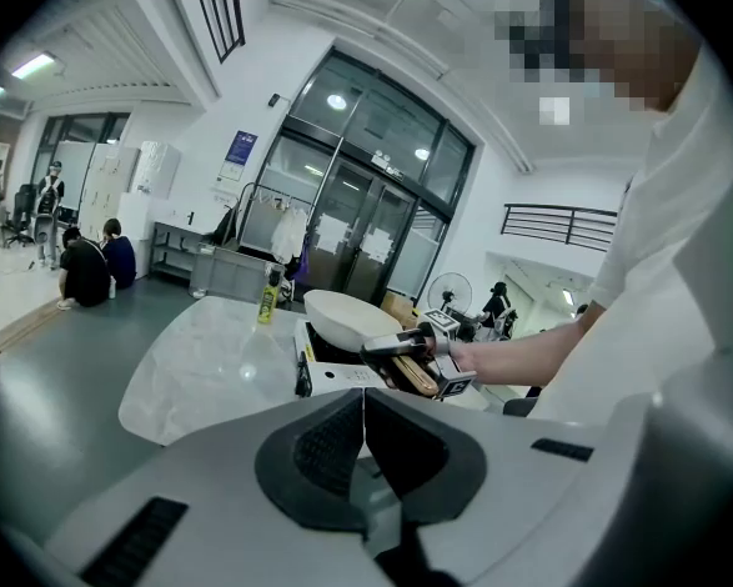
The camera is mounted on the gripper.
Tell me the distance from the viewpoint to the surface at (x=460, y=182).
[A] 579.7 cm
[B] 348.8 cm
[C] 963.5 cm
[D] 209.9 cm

B

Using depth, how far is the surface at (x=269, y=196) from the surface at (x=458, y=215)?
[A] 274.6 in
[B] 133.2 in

B

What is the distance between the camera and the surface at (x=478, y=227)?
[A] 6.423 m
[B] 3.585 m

B

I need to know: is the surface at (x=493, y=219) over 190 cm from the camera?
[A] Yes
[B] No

A

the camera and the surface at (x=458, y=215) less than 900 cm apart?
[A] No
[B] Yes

B

